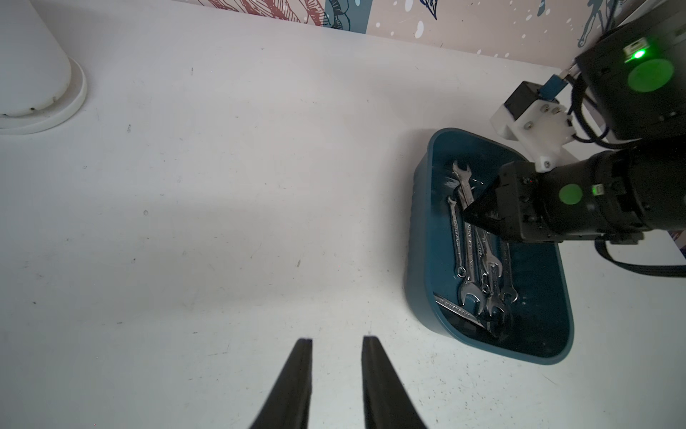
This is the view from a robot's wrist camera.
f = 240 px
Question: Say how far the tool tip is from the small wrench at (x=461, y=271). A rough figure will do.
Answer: Distance is 0.26 m.

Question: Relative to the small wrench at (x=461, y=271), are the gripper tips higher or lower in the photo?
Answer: The gripper tips are lower in the photo.

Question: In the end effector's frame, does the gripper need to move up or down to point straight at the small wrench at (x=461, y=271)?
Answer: You'd move down.

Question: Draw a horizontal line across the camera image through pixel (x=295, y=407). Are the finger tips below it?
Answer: No.

